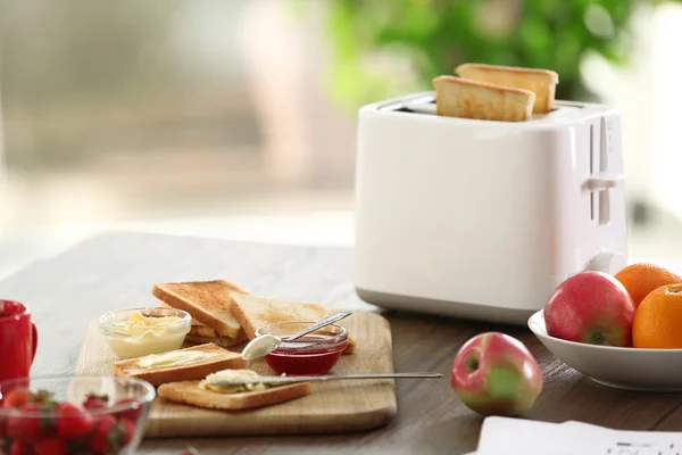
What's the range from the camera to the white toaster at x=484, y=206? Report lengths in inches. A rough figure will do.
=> 62
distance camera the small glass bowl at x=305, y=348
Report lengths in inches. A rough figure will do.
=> 56
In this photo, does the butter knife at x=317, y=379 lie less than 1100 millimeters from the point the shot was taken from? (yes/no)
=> No.
